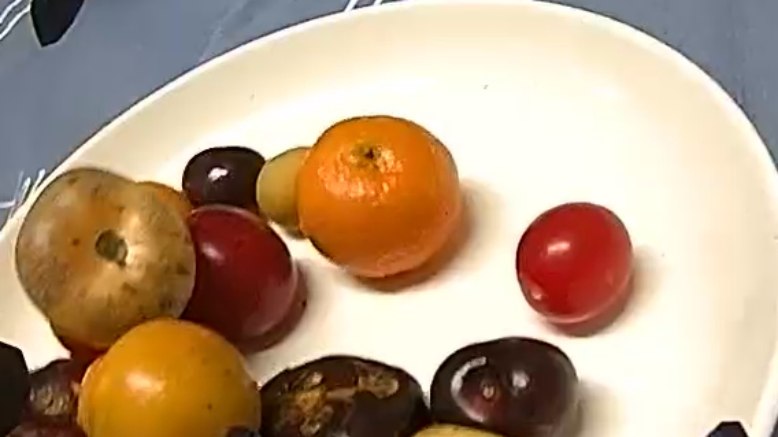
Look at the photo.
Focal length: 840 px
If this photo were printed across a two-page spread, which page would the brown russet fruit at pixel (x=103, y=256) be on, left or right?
left
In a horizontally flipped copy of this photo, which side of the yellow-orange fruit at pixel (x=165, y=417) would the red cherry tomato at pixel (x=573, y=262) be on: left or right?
left
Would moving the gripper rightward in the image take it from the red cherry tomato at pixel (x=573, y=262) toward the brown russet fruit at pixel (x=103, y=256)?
no
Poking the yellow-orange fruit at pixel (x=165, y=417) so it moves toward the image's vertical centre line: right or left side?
left
